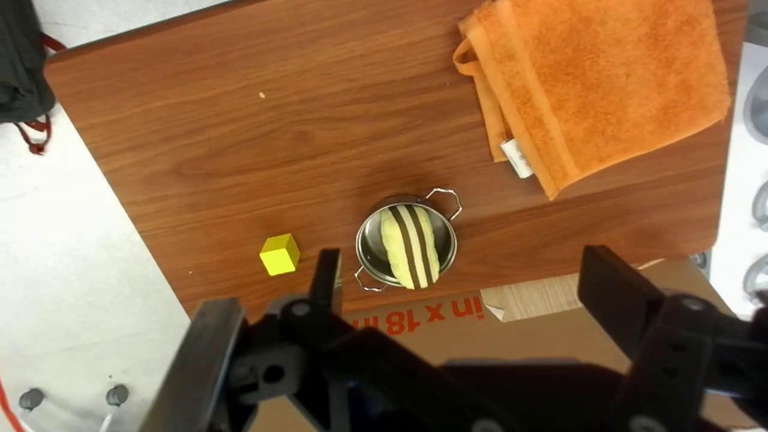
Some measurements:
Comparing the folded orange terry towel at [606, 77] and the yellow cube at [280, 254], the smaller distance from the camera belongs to the folded orange terry towel.
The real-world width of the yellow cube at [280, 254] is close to 41 mm.
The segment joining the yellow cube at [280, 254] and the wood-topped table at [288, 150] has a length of 108 mm.
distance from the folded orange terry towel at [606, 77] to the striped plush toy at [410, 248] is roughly 217 mm
